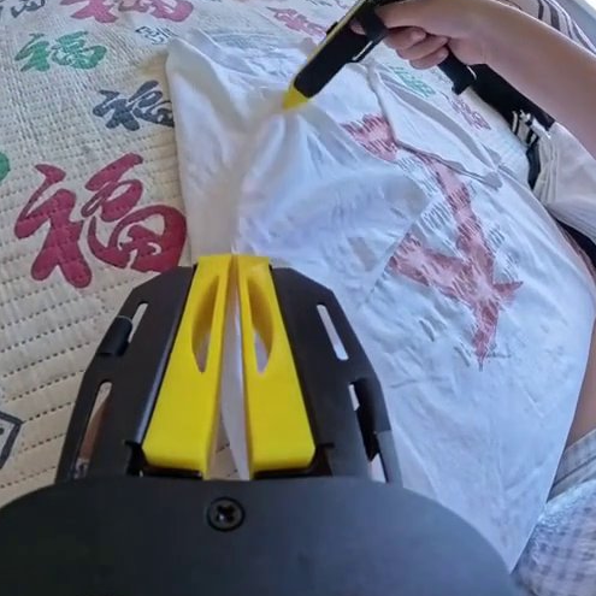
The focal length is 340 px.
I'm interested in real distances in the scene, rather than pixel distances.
how far away is pixel x=393, y=329 from pixel x=143, y=220
19.9 centimetres
distance from camera to pixel x=276, y=216?
25.6 centimetres
how far apart pixel x=145, y=143 and pixel x=276, y=216
12.7 centimetres
I'd like the distance from the camera to pixel x=204, y=170.
24.7 centimetres
In this photo, does pixel x=143, y=220 lie less than 10 centimetres from the point the shot was taken from?
no
Distance of pixel x=145, y=143 from the lens?
23.8 centimetres
Nearer to camera: pixel x=5, y=432, or pixel x=417, y=415?
pixel x=5, y=432
